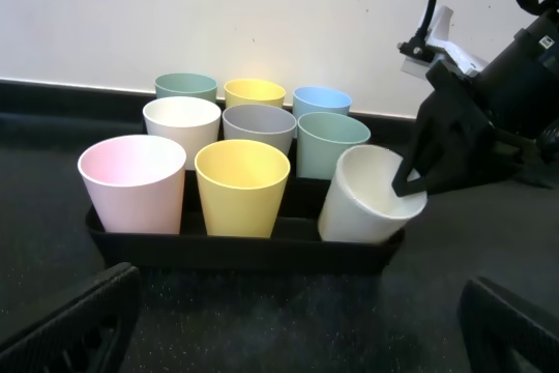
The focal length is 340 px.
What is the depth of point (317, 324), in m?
0.265
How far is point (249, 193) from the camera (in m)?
0.250
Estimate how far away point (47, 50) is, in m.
0.479
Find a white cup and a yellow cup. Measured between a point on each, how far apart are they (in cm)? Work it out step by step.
White cup: pixel (364, 213), depth ~ 26.3 cm
Yellow cup: pixel (242, 166), depth ~ 31.7 cm
Difference in the image plane ~ 11.0 cm
Depth difference = 31.7 - 26.3 = 5.4 cm
Distance = sqrt(difference in the image plane**2 + depth difference**2) = sqrt(11.0**2 + 5.4**2) = 12.3 cm
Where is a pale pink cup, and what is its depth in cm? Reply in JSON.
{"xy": [131, 165], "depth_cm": 28.8}
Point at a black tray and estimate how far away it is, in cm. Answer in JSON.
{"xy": [293, 252], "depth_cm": 28.6}
